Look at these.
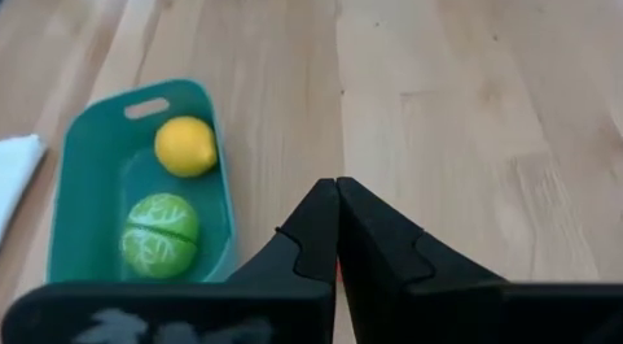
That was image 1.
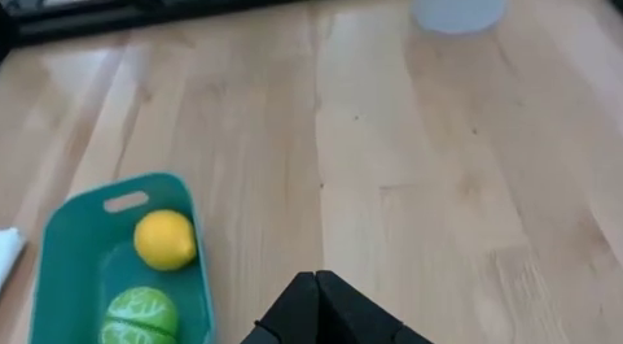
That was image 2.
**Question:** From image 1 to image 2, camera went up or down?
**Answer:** up

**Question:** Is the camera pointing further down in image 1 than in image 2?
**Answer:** yes

